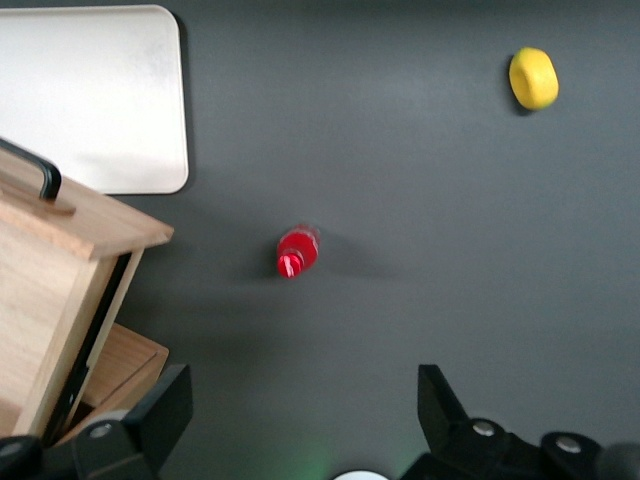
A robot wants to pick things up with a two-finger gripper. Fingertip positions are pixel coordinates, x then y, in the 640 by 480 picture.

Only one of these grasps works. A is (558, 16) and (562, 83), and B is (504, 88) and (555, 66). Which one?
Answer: B

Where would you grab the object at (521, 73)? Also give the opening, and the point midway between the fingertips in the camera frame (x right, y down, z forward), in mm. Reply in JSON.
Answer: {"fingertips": [[505, 100], [558, 66]], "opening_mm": 87, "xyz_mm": [299, -226, 551]}

